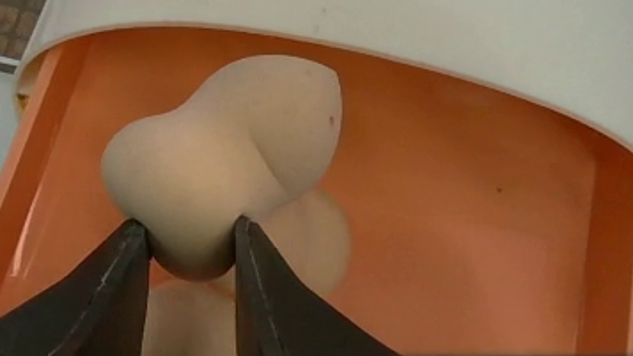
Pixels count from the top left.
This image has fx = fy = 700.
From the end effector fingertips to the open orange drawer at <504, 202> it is 0.128 metres.
